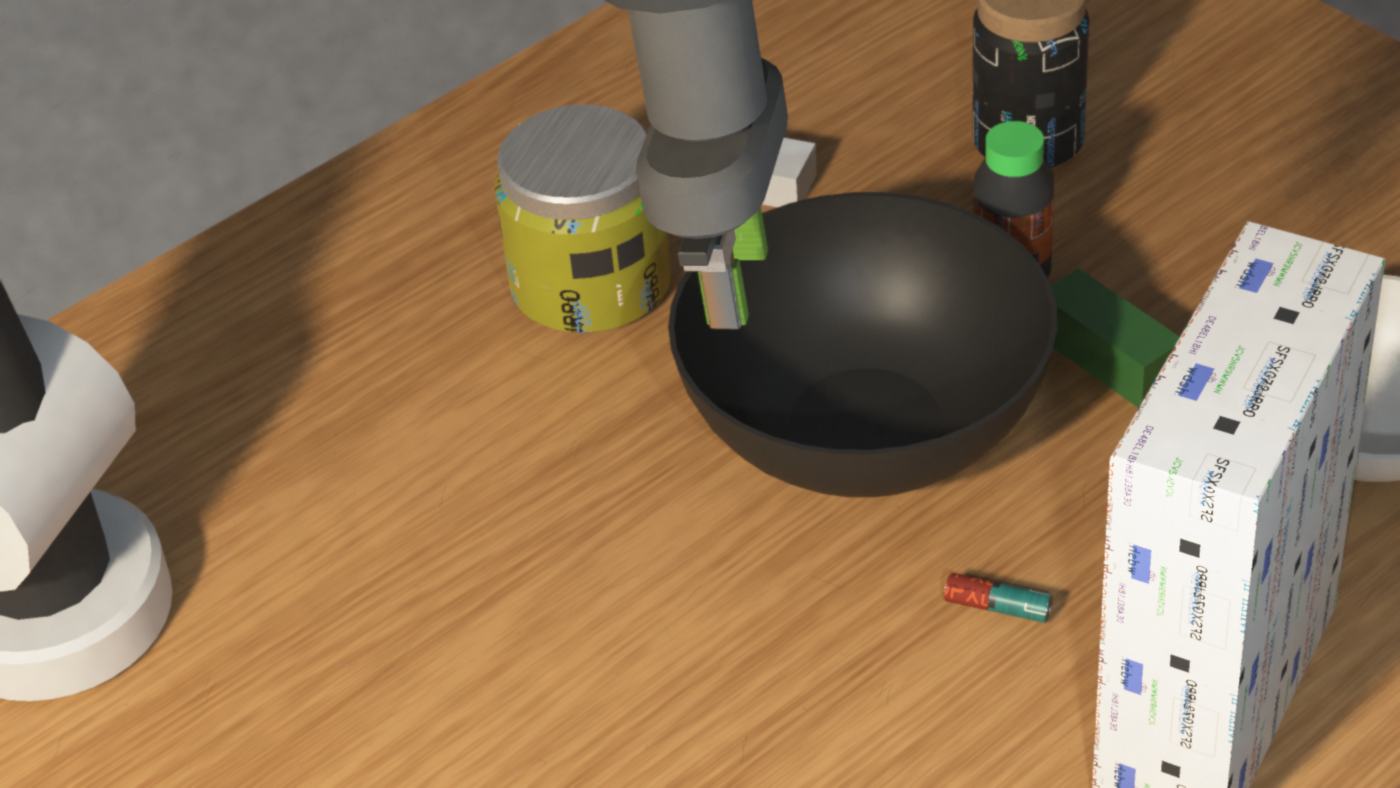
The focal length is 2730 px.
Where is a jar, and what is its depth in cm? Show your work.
Position in the image: (579, 220)
Endpoints: (565, 106), (599, 331)
Span in pixels = √((599 - 565)² + (331 - 106)²) = 228 px
Actual span ≈ 12.1 cm
Distance = focal length · actual span / span in pixels = 2730 · 12.1 / 228 = 144.9 cm
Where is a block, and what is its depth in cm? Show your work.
Position in the image: (1109, 336)
Endpoints: (1081, 367), (1125, 301)
Span in pixels = √((1125 - 1081)² + (367 - 301)²) = 79 px
Actual span ≈ 4.1 cm
Distance = focal length · actual span / span in pixels = 2730 · 4.1 / 79 = 141.7 cm
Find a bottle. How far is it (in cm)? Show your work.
Position in the image: (1018, 188)
Endpoints: (974, 199), (1053, 199)
Span in pixels = 1053 - 974 = 79 px
Actual span ≈ 4.1 cm
Distance = focal length · actual span / span in pixels = 2730 · 4.1 / 79 = 141.7 cm
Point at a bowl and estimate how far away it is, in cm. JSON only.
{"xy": [871, 344], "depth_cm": 143.7}
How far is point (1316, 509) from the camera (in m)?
1.170
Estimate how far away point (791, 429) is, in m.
1.401
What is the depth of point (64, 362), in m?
1.257
